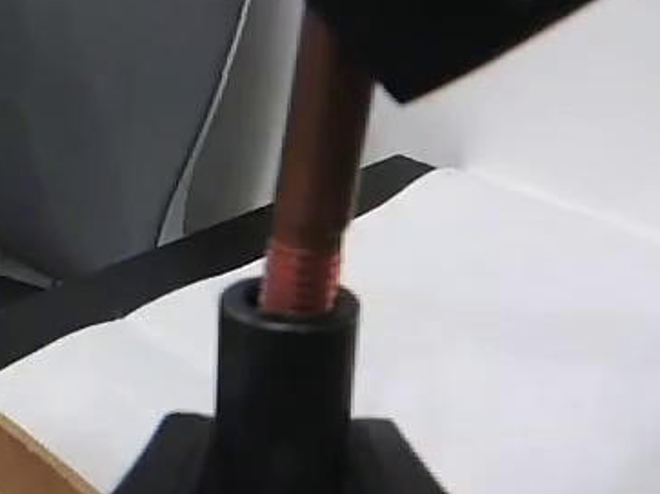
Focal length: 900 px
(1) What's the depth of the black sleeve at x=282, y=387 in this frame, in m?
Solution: Around 0.108 meters.
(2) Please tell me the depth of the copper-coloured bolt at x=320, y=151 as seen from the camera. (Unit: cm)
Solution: Approximately 9.9 centimeters.
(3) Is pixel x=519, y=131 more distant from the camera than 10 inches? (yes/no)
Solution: Yes.
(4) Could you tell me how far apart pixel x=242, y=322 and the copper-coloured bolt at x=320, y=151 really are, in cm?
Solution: It comes to 2.4 centimeters.
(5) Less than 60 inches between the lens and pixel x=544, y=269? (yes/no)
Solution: Yes.
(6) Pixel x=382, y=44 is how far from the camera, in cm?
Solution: The camera is 8.1 centimeters from pixel x=382, y=44.
